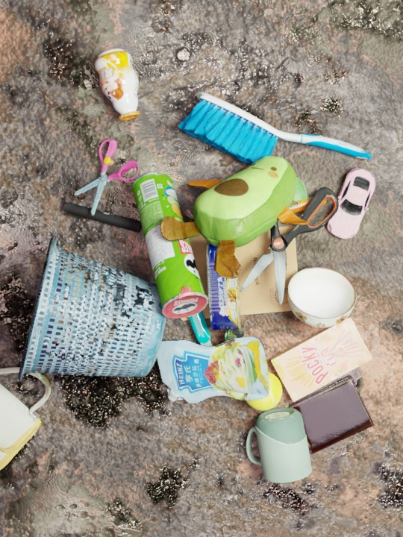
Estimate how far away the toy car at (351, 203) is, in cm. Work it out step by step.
Edge pixels: (364, 169), (339, 238)
True span across the view: about 12.4 cm
Apparent span = sqrt((364 - 339)^2 + (238 - 169)^2) = 73 px
Focal length: about 680 px
Depth = focal length * true span / apparent span = 680 * 12.4 / 73 = 115.5 cm
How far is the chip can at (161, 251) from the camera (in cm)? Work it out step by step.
Edge pixels: (151, 173), (187, 317)
True span across the view: about 23.4 cm
Apparent span = sqrt((187 - 151)^2 + (317 - 173)^2) = 148 px
Depth = focal length * true span / apparent span = 680 * 23.4 / 148 = 107.5 cm
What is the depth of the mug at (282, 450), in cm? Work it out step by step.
Edge pixels: (279, 407), (279, 483)
True span across the view: about 12.9 cm
Apparent span = 483 - 407 = 76 px
Depth = focal length * true span / apparent span = 680 * 12.9 / 76 = 115.4 cm
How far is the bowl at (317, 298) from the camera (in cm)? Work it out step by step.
Edge pixels: (288, 298), (355, 298)
True span across the view: about 11.3 cm
Apparent span = 355 - 288 = 67 px
Depth = focal length * true span / apparent span = 680 * 11.3 / 67 = 114.7 cm
